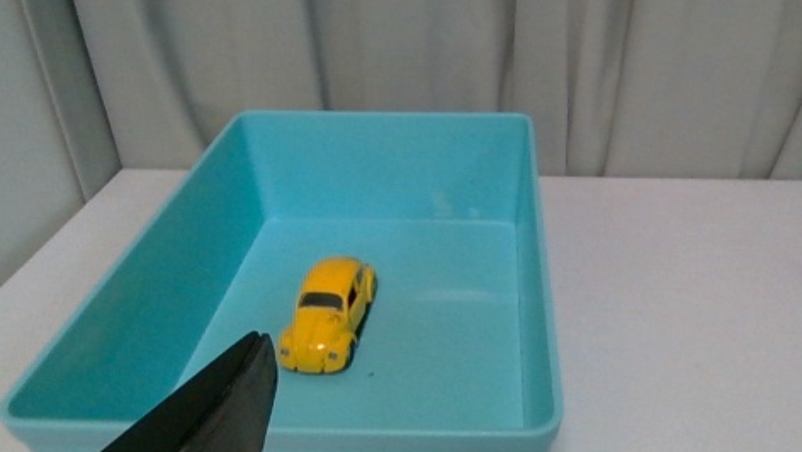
is the gripper right of the yellow beetle toy @ (328, 311)
Answer:
yes
What's the depth to the turquoise bin @ (536, 269), in m? Tell me briefly.
Answer:
The distance from the camera to the turquoise bin @ (536, 269) is 0.372 metres.
